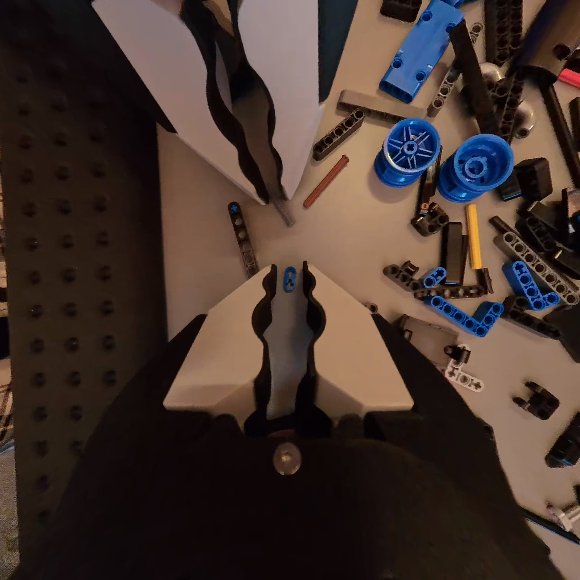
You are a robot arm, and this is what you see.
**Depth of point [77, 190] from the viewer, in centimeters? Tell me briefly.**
From the lens, point [77, 190] is about 15.2 centimeters away.

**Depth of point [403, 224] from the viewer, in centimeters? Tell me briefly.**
From the lens, point [403, 224] is about 15.5 centimeters away.

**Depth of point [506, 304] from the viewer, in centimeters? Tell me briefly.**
From the lens, point [506, 304] is about 14.5 centimeters away.

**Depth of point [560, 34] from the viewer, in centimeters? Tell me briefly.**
From the lens, point [560, 34] is about 13.6 centimeters away.

